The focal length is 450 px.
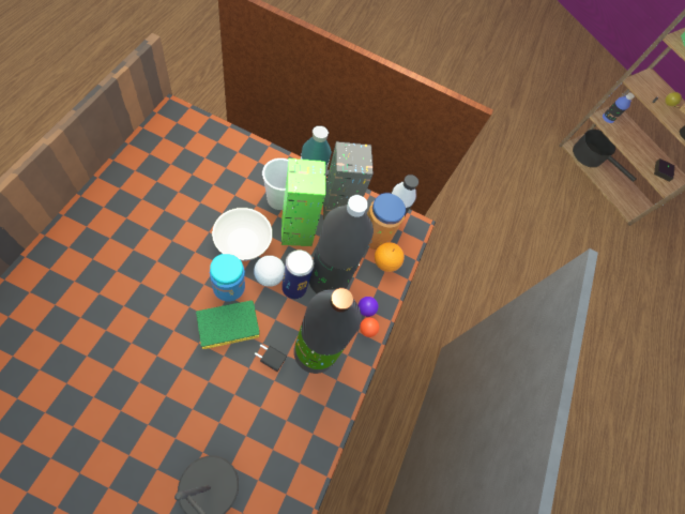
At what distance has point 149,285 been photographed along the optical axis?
36.02 inches

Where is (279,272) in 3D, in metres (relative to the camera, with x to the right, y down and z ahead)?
(-0.127, 0.031, 0.919)

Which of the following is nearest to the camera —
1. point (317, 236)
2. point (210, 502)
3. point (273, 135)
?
point (210, 502)

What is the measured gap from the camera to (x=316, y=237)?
1028 millimetres

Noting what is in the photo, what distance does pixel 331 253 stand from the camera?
79.2cm

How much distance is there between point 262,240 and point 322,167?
9.20 inches

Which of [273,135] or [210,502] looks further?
[273,135]

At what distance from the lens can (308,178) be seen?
2.742 feet

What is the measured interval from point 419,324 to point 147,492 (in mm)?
1195

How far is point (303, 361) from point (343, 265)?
19.7 cm

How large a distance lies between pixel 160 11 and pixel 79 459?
86.28 inches

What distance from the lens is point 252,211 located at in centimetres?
98.1

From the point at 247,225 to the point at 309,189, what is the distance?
0.773 ft

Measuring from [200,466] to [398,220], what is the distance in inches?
23.00

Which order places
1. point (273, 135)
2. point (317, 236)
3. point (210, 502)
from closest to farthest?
point (210, 502)
point (317, 236)
point (273, 135)

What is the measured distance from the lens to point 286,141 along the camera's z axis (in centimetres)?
154.2

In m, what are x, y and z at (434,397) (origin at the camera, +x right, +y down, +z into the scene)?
(0.311, 0.478, 1.545)

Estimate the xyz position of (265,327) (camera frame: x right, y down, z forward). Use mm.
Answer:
(-155, 142, 920)

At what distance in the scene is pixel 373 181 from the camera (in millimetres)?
1523

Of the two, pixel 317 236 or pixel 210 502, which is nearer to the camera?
pixel 210 502

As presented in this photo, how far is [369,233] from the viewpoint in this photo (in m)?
0.771

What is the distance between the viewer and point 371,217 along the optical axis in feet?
3.107
